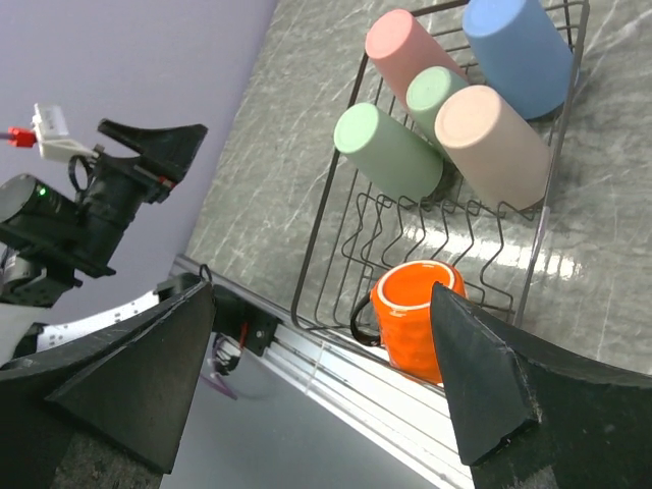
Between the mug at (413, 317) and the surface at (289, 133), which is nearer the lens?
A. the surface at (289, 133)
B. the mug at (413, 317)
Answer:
B
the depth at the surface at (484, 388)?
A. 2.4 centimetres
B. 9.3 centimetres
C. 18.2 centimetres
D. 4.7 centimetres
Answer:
B
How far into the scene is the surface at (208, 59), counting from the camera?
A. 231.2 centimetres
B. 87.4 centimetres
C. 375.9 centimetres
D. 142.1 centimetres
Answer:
B
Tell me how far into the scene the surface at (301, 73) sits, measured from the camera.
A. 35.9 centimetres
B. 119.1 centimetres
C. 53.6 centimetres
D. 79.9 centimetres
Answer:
D
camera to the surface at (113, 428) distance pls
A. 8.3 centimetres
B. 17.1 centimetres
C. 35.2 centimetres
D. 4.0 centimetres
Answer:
A
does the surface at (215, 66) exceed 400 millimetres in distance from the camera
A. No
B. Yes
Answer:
B
